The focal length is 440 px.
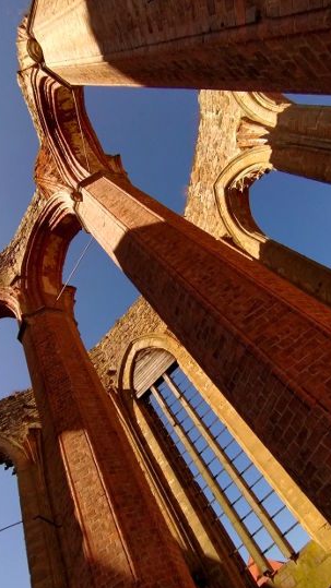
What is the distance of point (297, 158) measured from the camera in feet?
21.9

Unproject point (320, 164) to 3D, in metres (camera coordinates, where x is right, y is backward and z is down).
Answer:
(2.16, -6.21, -1.80)

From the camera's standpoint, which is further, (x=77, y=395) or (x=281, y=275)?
(x=281, y=275)

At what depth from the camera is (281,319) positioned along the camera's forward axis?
2999mm

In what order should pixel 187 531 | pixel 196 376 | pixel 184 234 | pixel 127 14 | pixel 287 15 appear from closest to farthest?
1. pixel 287 15
2. pixel 127 14
3. pixel 184 234
4. pixel 187 531
5. pixel 196 376

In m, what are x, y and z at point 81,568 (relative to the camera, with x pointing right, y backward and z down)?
(-0.73, -3.64, 2.38)

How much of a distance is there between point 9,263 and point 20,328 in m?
2.23

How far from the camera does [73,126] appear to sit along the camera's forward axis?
844 centimetres

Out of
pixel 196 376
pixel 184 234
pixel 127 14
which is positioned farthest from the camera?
pixel 196 376

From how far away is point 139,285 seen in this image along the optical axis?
4640 millimetres

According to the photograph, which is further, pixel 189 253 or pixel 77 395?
pixel 77 395

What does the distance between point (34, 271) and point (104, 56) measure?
5301 mm

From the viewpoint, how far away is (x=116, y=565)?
11.3 ft

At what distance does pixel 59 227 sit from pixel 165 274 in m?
5.75

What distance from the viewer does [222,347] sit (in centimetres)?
320

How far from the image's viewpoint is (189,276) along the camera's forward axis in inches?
151

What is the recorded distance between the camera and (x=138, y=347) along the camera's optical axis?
33.7 feet

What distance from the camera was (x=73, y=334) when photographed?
7.23 m

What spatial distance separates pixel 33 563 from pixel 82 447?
10.2ft

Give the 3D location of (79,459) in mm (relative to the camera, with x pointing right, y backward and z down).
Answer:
(-921, -4545, 1775)

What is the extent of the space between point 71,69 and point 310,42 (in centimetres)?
454

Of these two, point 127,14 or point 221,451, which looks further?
point 221,451

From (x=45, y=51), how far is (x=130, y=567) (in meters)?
7.06
